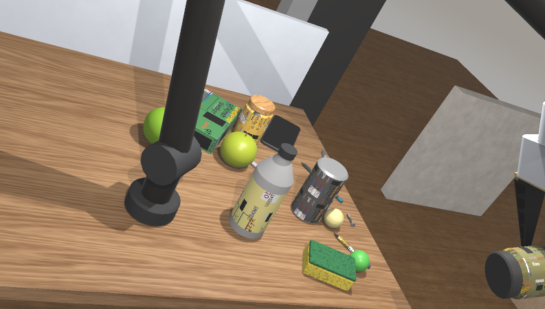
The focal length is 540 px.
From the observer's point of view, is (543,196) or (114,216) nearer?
(543,196)

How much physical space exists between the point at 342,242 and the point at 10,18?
0.878 m

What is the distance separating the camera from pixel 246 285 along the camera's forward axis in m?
0.860

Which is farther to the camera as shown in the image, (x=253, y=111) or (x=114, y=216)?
(x=253, y=111)

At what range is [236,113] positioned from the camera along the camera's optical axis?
120.7 centimetres

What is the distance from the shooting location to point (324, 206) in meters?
1.042

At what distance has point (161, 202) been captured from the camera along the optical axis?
0.866m

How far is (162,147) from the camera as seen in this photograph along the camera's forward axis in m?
0.800

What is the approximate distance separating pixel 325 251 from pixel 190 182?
277 millimetres

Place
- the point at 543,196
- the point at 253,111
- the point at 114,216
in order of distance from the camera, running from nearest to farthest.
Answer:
the point at 543,196 < the point at 114,216 < the point at 253,111

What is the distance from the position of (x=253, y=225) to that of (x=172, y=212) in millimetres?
146

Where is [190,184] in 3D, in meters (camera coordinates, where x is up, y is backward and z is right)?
(-0.055, -1.001, -0.151)

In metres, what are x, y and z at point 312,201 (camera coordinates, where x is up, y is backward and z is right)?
(-0.091, -1.036, 0.076)

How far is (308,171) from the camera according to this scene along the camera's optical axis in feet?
4.011

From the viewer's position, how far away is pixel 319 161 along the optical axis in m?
1.026

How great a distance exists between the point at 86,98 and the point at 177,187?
0.277 m

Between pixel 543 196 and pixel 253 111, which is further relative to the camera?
pixel 253 111

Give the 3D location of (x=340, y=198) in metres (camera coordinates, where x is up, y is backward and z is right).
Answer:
(-0.095, -1.178, 0.148)

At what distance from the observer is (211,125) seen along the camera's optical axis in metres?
1.117

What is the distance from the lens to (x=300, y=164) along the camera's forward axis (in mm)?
1233

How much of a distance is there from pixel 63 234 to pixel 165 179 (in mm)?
164

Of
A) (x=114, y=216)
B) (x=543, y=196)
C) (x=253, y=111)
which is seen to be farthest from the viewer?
(x=253, y=111)

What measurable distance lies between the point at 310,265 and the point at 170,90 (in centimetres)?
38.3
